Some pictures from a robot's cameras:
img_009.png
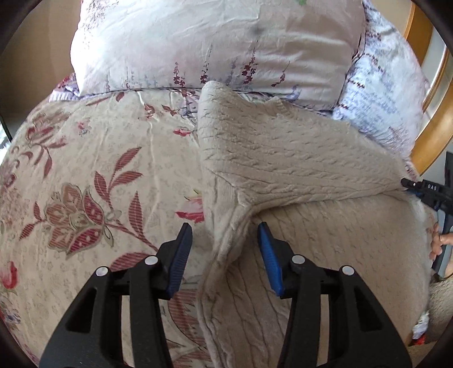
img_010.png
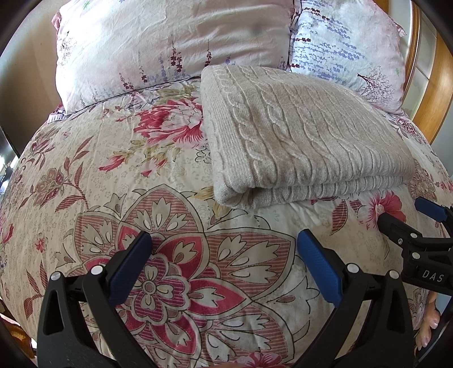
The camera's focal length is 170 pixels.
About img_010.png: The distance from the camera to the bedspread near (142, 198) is 13 cm.
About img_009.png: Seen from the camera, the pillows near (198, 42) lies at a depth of 16 cm.
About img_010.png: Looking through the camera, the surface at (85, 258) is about 10 cm away.
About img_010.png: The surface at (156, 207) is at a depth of 12 cm.
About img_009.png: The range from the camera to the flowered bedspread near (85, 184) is 13 cm.
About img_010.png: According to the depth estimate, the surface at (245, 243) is 11 cm from the camera.
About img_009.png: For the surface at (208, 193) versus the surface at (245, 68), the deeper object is the surface at (245, 68).
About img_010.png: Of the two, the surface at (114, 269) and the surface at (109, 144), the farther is the surface at (109, 144).
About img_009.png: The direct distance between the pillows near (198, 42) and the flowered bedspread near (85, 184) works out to 21 cm.
